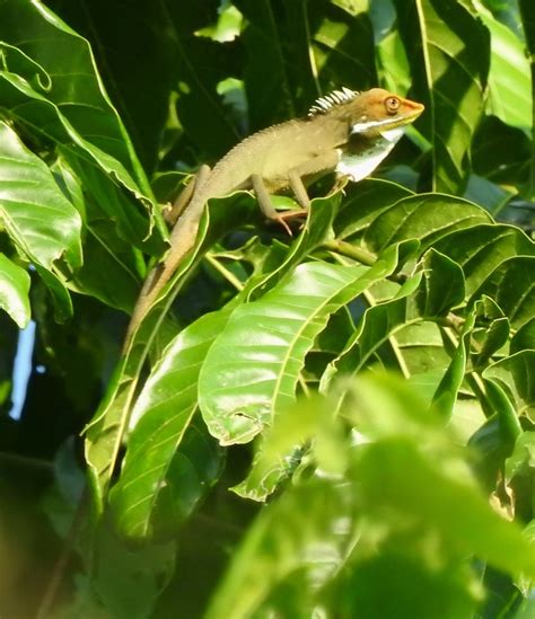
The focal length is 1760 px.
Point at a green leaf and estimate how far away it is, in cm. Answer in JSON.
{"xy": [139, 350], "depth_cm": 64.5}
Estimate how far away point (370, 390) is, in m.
0.330
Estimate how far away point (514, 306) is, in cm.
68.2
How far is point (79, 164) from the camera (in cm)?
64.5
